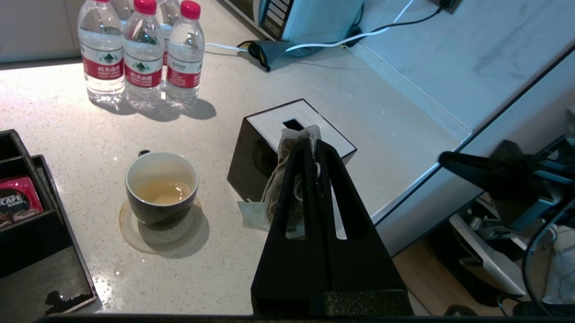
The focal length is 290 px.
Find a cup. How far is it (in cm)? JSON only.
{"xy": [156, 165], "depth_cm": 41.5}
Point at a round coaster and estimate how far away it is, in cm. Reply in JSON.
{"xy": [152, 239], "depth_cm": 42.9}
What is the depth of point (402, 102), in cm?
93.0
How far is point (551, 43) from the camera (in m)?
0.705
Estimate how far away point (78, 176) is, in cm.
45.1
